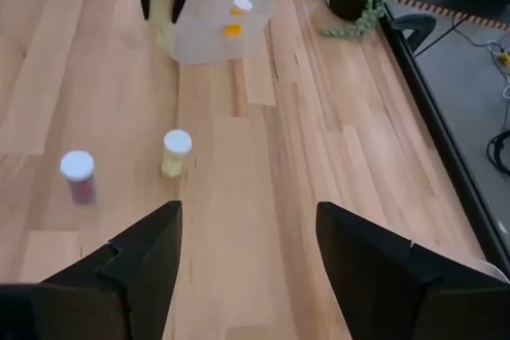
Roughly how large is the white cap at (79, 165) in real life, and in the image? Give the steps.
Physical span: about 2.7 cm
Edge pixels: (60, 165), (94, 165)
Apparent span = 94 - 60 = 34 px
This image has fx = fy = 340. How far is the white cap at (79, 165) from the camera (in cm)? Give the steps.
Depth = focal length * physical span / apparent span = 340 * 2.7 / 34 = 27.0 cm
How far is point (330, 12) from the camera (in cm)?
61.6
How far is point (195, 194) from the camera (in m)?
0.362
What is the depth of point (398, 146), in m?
0.478
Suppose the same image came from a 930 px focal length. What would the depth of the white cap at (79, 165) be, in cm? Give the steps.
Depth = focal length * physical span / apparent span = 930 * 2.7 / 34 = 73.9 cm
